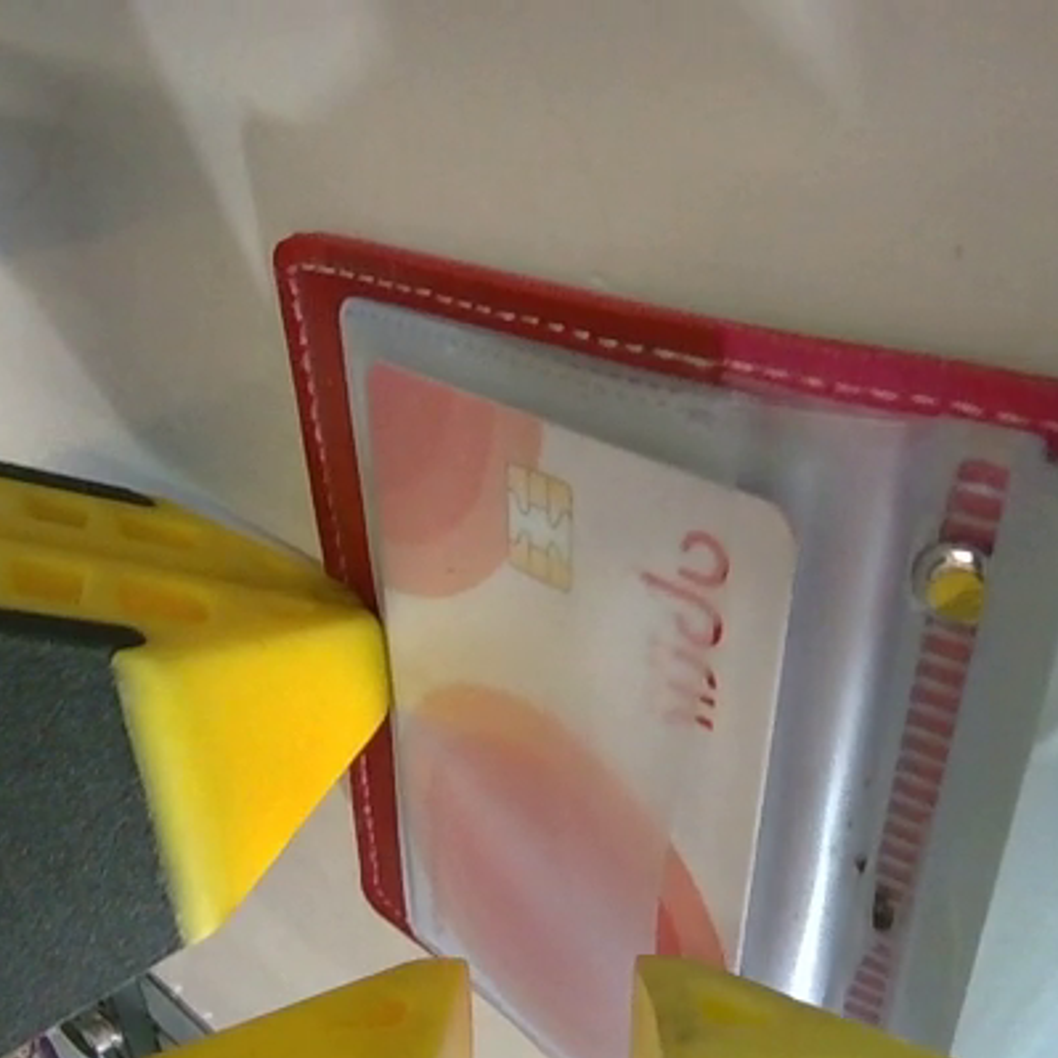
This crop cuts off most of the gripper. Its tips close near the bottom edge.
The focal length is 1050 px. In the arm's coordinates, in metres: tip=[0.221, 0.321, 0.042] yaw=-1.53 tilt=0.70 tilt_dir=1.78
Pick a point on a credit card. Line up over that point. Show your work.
Credit card: at (571, 664)
Going straight down, the gripper lands at: (684, 877)
Offset right in the picture ≈ -0.016 m
Offset up in the picture ≈ 0.019 m
Picture right, in the arm's axes = (cos(yaw), sin(yaw)) = (cos(-1.53), sin(-1.53)) = (0.041, -0.999)
Picture up, in the arm's axes = (-sin(yaw), cos(yaw)) = (0.999, 0.041)
Move = offset right · picture right + offset up · picture up = -0.016 · (0.041, -0.999) + 0.019 · (0.999, 0.041) = (0.018, 0.017) m
Goal = tip + move = (0.221, 0.321) + (0.018, 0.017) = (0.239, 0.338) m
Distance to move = √(0.018² + 0.017²) = 0.025 m
Already lined up (within 0.02 m)? 0.025 ≥ 0.02, so no
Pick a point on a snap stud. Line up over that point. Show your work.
Snap stud: at (947, 579)
Going straight down, the gripper lands at: (684, 877)
Offset right in the picture ≈ 0.018 m
Offset up in the picture ≈ 0.040 m
Picture right, in the arm's axes = (cos(yaw), sin(yaw)) = (cos(-1.53), sin(-1.53)) = (0.041, -0.999)
Picture up, in the arm's axes = (-sin(yaw), cos(yaw)) = (0.999, 0.041)
Move = offset right · picture right + offset up · picture up = 0.018 · (0.041, -0.999) + 0.040 · (0.999, 0.041) = (0.041, -0.016) m
Goal = tip + move = (0.221, 0.321) + (0.041, -0.016) = (0.262, 0.305) m
Distance to move = √(0.041² + (-0.016)²) = 0.044 m
Already lined up (within 0.02 m)? 0.044 ≥ 0.02, so no
